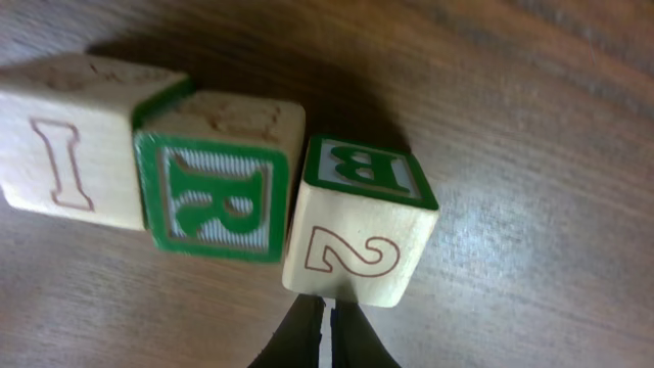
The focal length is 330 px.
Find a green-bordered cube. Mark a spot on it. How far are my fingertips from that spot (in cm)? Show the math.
Where the fingertips would meet: pixel (323, 304), depth ≈ 9.5 cm
Green-bordered cube: pixel (219, 147), depth ≈ 6.2 cm
Forward = object depth − fingertip depth = 6.2 − 9.5 = -3.3 cm
Right of the fingertips ≈ -1.9 cm
Down from the fingertips ≈ -4.1 cm
Total distance = √(forward² + right² + down²) = √((-3.3)² + (-1.9)² + (-4.1)²) = 5.6 cm
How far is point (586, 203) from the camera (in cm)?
9.9
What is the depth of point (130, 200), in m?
0.069
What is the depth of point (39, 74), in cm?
6.6
